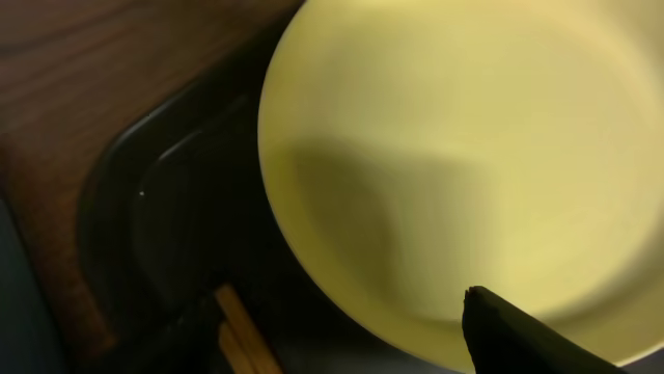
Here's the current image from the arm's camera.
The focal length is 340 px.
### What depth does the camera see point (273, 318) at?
13.7 cm

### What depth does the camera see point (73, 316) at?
14.3 cm

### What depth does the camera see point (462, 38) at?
15.5 cm

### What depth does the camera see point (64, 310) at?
14.4 cm

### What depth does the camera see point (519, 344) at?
6.3 cm

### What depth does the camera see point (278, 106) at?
14.1 cm

